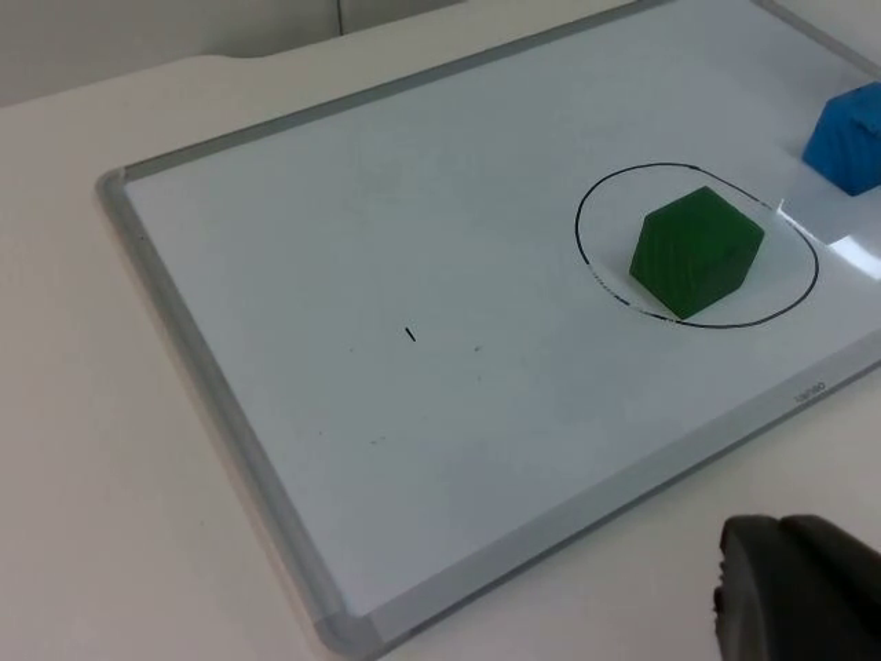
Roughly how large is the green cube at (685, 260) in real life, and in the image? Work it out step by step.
Physical size ≈ 6.9 cm
Endpoints: (656, 298), (729, 204)
Size in the image = √((729 − 656)² + (298 − 204)²) = 119 px
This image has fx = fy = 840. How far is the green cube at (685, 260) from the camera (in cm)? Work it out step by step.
Depth = focal length × physical size / size in the image = 840 × 6.9 / 119 = 48.7 cm
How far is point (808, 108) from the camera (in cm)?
65.6
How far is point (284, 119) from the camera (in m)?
0.642
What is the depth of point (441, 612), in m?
0.394
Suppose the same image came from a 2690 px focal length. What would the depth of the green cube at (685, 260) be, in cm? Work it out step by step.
Depth = focal length × physical size / size in the image = 2690 × 6.9 / 119 = 156.0 cm
